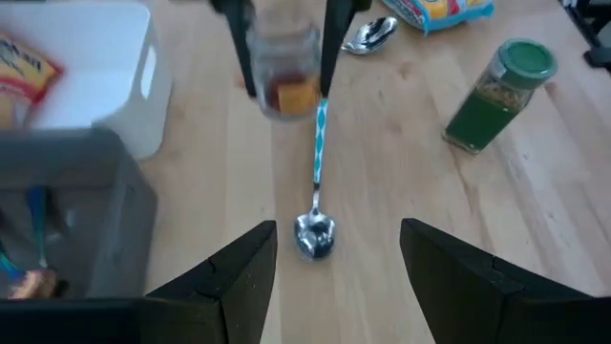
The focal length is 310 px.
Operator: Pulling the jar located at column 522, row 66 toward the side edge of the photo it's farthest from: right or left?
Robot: left
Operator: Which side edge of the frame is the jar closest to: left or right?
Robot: right
